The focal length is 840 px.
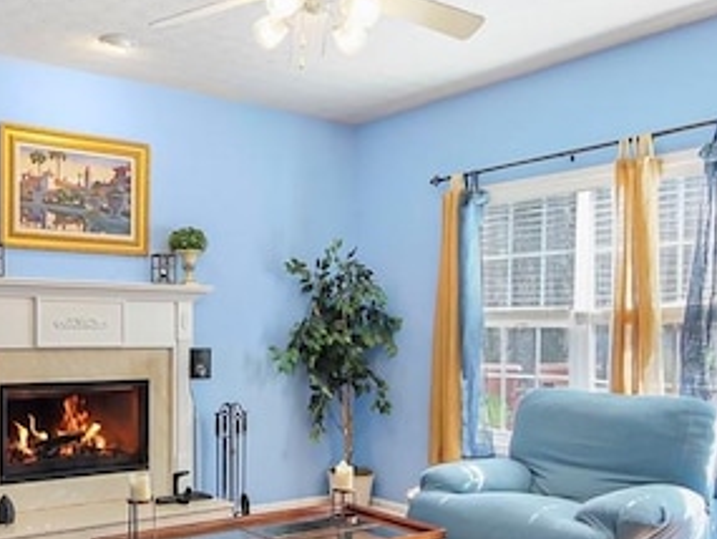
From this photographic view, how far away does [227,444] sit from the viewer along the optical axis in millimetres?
5298

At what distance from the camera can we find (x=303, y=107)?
5719 mm

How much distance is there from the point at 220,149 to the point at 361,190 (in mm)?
1145

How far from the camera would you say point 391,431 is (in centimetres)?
575

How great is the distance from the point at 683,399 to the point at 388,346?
2.22 metres

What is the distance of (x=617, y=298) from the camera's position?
440 centimetres

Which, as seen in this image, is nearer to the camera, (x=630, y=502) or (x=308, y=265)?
(x=630, y=502)

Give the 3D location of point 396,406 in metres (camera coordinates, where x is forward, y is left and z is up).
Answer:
(5.73, -0.25, -0.94)

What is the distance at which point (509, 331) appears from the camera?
5.17 meters

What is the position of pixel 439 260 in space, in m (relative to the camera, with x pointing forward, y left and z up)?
(5.48, -0.49, 0.04)

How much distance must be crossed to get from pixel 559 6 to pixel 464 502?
2.29 meters

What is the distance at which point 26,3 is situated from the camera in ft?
12.6

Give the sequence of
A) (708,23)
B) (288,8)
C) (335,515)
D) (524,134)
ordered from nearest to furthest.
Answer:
1. (288,8)
2. (335,515)
3. (708,23)
4. (524,134)

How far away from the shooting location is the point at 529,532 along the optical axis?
338 cm

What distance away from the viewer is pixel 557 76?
4944 mm

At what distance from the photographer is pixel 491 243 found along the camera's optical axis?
5294 millimetres

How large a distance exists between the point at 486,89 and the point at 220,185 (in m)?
1.74

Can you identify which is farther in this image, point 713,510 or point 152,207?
point 152,207

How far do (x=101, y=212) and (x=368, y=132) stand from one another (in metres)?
2.09

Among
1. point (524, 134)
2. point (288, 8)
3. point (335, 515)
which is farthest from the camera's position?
point (524, 134)

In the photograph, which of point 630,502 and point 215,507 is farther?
point 215,507

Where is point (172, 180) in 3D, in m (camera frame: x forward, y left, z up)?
(5.19, 1.16, 0.55)

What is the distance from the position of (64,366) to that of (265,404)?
4.73 ft
